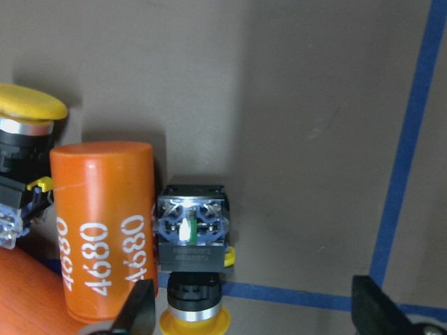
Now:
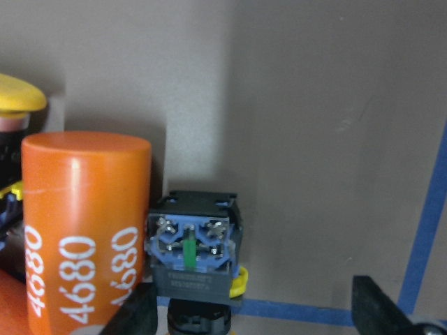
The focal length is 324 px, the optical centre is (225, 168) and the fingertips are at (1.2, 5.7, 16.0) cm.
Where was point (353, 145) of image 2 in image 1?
[323, 150]
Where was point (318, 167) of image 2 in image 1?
[293, 168]
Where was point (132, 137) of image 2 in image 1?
[137, 142]
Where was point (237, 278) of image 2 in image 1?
[228, 252]
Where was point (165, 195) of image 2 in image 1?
[167, 187]
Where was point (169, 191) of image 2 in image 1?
[169, 185]
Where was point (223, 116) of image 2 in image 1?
[213, 125]
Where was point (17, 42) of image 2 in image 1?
[44, 62]
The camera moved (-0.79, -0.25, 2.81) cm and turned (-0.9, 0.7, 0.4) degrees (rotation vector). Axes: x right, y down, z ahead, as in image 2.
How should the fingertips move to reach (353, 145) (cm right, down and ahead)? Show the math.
In image 1: (323, 150)
Lens distortion: small
Without the rotation = (323, 150) rotated by (0.9, -0.7, -0.4) degrees = (319, 144)
Disparity in x = 319 − 353 = -34 px
Pixels from centre = 319 − 225 = 94 px
Depth = (focal length × move right − pixels from centre × move ahead) / disparity = (324 × (-0.79) − 94 × 2.81) / (-34) = (-255.96 − 264.14) / (-34) = -520.1 / (-34) = 15.3 cm
Right of the camera = (x − centre x) × depth / focal length = (353 − 225) × 15.3 / 324 = 6.0 cm
Down from the camera = (y − centre y) × depth / focal length = (145 − 168) × 15.3 / 324 = -1.1 cm
Offset = (right, down, depth) − fingertips = (6.0, -1.1, 15.3) − (1.2, 5.7, 16.0) = (4.8, -6.8, -0.7) cm
Would closing now pinch that exact spot? no
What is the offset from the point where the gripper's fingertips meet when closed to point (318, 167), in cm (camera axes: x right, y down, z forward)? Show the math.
In image 1: (293, 168)
Lens distortion: small
Without the rotation = (293, 168) rotated by (0.9, -0.7, -0.4) degrees = (289, 162)
Disparity in x = 289 − 318 = -29 px
Pixels from centre = 289 − 225 = 64 px
Depth = (focal length × move right − pixels from centre × move ahead) / disparity = (324 × (-0.79) − 64 × 2.81) / (-29) = (-255.96 − 179.84) / (-29) = -435.8 / (-29) = 15.0 cm
Right of the camera = (x − centre x) × depth / focal length = (318 − 225) × 15.0 / 324 = 4.3 cm
Down from the camera = (y − centre y) × depth / focal length = (167 − 168) × 15.0 / 324 = 0.0 cm
Offset = (right, down, depth) − fingertips = (4.3, 0.0, 15.0) − (1.2, 5.7, 16.0) = (3.1, -5.7, -1.0) cm
Would closing now pinch that exact spot? no
